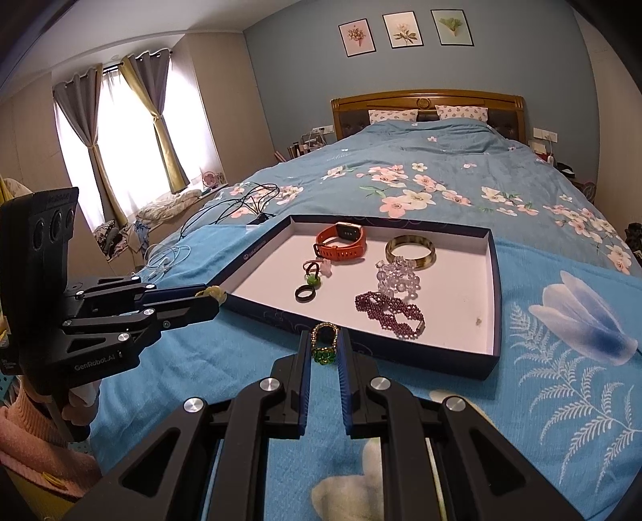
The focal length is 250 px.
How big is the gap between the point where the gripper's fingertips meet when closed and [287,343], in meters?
0.100

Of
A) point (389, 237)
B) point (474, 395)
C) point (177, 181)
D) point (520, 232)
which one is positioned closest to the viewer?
point (474, 395)

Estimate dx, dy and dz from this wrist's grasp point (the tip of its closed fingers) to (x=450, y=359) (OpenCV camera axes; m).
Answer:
(0.087, 0.020, 0.019)

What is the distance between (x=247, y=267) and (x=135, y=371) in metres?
0.204

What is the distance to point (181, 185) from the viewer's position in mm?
2146

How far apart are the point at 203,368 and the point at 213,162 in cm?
262.4

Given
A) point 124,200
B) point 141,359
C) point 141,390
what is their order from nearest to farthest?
point 141,390
point 141,359
point 124,200

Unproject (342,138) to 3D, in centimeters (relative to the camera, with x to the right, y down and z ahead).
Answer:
(19.5, -137.8, 215.1)

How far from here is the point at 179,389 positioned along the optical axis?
0.191m

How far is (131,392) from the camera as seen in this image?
190 mm

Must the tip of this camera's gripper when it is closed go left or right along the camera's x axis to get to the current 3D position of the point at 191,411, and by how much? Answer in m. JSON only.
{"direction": "left", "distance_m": 0.043}

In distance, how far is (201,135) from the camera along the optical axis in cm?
205.1

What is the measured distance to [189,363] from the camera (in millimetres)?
216

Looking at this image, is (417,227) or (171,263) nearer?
(417,227)

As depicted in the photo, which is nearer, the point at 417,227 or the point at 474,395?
the point at 474,395

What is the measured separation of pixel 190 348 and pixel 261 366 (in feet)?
0.316

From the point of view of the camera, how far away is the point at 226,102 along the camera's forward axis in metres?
1.997

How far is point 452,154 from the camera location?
102.1 centimetres

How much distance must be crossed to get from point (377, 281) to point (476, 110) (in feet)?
6.514

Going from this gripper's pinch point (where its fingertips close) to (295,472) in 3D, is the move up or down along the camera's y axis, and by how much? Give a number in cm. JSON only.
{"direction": "down", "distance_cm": 9.2}

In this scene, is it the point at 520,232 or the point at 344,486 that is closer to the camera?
the point at 344,486

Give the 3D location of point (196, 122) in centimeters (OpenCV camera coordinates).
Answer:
(-132.2, -163.7, 196.1)

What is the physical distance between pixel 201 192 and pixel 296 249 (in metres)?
2.271

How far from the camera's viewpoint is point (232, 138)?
87.14 inches

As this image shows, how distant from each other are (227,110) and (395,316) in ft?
9.181

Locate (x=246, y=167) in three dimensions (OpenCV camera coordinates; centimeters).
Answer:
(-84.9, -124.1, 249.6)

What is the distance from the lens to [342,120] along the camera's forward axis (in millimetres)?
2047
